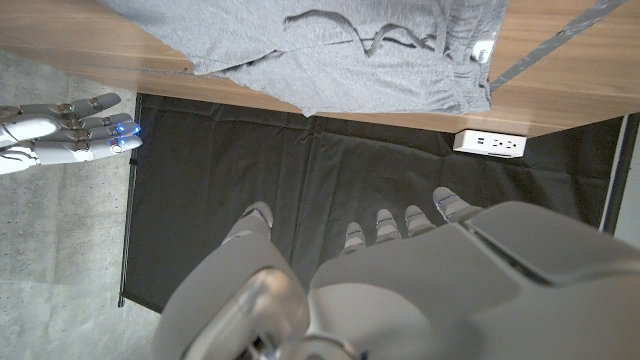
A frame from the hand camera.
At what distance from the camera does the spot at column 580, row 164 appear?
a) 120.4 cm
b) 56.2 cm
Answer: b)
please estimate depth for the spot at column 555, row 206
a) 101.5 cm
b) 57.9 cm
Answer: b)
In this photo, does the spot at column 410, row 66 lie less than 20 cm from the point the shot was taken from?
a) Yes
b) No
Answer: b)
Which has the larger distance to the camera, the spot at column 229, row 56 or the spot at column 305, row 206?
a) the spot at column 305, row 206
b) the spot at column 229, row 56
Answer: a)
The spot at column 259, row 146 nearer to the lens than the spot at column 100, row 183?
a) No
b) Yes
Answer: b)
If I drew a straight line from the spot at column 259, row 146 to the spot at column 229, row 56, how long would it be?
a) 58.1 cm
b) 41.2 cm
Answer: b)
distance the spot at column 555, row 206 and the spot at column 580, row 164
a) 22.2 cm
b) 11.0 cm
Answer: b)
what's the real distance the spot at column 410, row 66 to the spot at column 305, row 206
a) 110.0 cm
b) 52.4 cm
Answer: b)
